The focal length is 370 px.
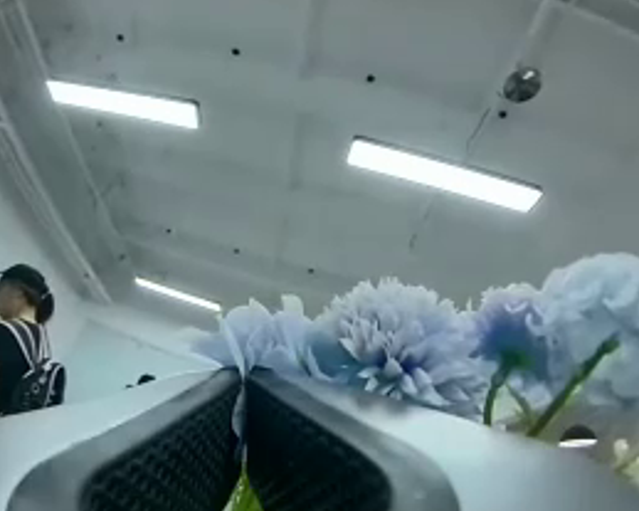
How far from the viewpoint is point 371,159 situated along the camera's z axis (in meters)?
2.185

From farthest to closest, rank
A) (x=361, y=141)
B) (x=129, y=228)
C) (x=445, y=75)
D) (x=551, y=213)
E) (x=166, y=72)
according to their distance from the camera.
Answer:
(x=129, y=228)
(x=551, y=213)
(x=166, y=72)
(x=445, y=75)
(x=361, y=141)

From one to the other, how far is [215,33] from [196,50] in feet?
0.878

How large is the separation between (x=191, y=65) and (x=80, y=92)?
1.031 metres

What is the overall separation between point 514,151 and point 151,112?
2.851m

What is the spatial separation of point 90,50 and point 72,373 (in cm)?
465.7

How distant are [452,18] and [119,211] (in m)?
4.897

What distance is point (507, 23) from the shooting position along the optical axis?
2.091m

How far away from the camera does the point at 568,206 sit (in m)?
3.288

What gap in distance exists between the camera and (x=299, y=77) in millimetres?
2732

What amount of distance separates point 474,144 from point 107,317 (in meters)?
5.679

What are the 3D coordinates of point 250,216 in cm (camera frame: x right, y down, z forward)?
(-83.9, -47.2, 449.7)

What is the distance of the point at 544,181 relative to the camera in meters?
3.130

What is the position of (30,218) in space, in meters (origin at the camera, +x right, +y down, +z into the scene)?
(-3.491, -0.336, 3.704)

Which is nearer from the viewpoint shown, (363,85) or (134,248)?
(363,85)

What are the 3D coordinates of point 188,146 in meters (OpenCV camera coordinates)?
(-1.370, -1.131, 3.642)

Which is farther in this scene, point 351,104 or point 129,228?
point 129,228

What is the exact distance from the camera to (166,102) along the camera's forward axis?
80.77 inches

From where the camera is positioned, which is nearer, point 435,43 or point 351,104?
point 435,43

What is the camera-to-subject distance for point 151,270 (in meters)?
5.910

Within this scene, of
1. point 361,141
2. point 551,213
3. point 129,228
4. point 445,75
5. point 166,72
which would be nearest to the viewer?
point 361,141

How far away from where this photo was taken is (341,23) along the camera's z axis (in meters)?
2.295

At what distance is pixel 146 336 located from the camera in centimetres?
548.5
